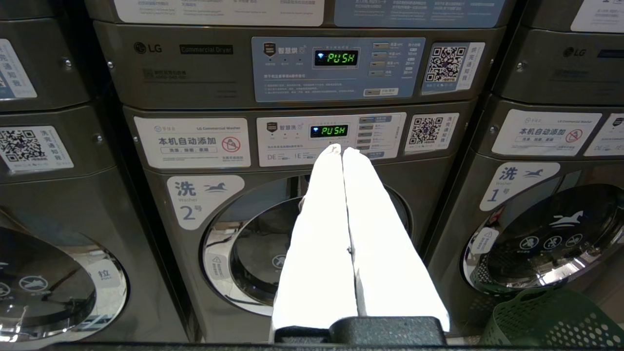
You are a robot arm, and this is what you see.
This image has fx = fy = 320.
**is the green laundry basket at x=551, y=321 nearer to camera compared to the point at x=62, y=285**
No

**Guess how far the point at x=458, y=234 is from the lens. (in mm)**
859 millimeters

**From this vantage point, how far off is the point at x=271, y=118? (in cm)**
56 centimeters

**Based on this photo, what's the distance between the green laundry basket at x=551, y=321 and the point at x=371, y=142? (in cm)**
110 centimeters

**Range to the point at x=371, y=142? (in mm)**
625 millimeters

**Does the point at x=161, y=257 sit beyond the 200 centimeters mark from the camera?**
No

